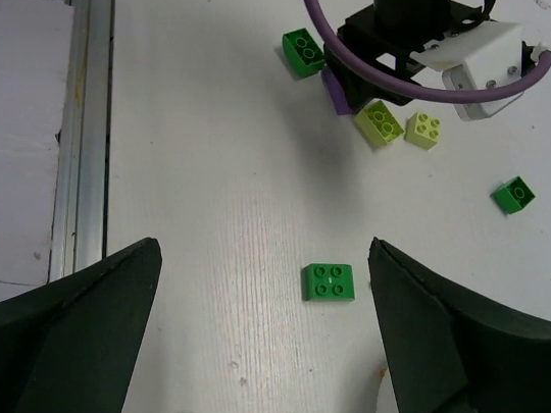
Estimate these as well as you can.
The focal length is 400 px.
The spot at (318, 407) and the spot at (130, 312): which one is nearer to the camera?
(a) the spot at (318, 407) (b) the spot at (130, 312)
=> (b) the spot at (130, 312)
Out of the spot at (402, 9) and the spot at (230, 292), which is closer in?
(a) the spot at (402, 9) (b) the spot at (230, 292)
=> (a) the spot at (402, 9)
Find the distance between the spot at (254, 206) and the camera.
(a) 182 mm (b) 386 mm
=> (b) 386 mm
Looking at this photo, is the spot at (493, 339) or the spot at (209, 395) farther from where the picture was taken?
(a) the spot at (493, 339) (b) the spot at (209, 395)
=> (b) the spot at (209, 395)
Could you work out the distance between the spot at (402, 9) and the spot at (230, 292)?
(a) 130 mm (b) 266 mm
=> (b) 266 mm
